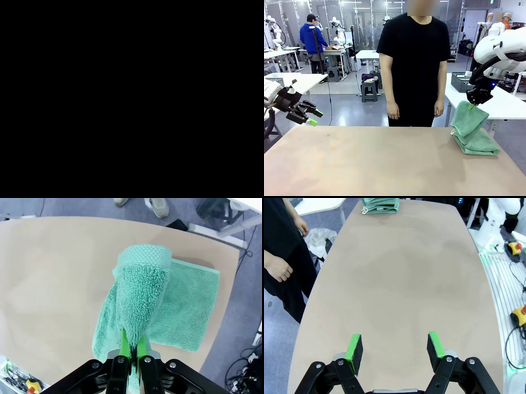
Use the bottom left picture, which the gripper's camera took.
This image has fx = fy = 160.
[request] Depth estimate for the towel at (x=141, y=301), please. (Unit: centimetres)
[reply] 13.7 cm
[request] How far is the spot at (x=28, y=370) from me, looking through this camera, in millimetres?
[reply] 512 mm
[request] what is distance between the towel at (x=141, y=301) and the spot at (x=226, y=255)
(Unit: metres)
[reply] 0.280 m
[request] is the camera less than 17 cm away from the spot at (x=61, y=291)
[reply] no
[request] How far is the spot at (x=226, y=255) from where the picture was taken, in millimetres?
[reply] 302 mm
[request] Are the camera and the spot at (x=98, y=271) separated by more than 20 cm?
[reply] yes
